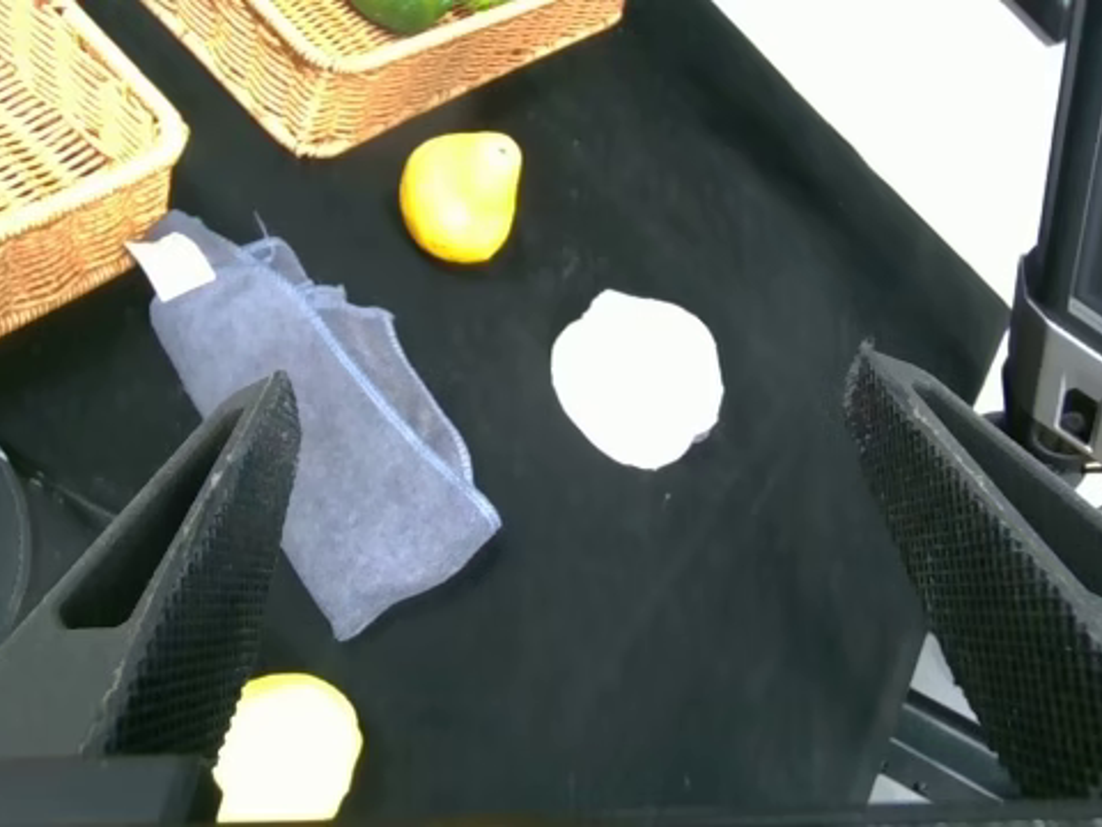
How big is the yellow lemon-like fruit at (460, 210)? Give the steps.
Actual size ≈ 7.1 cm
Endpoints: (460, 134), (460, 263)
Apparent size = 263 - 134 = 129 px
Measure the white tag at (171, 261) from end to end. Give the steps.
Actual size ≈ 2.7 cm
Endpoints: (158, 239), (189, 290)
Apparent size = √((189 - 158)² + (290 - 239)²) = 60 px
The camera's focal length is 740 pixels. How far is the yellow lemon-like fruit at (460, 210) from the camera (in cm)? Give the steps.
Depth = focal length × actual size / apparent size = 740 × 7.1 / 129 = 40.7 cm
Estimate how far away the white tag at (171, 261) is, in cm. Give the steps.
Depth = focal length × actual size / apparent size = 740 × 2.7 / 60 = 33.3 cm
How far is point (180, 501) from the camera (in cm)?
9.1
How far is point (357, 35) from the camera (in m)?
0.486
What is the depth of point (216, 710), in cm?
9.0
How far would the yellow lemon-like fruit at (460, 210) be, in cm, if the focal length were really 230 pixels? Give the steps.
Depth = focal length × actual size / apparent size = 230 × 7.1 / 129 = 12.7 cm
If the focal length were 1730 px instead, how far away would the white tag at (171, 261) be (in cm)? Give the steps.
Depth = focal length × actual size / apparent size = 1730 × 2.7 / 60 = 77.8 cm
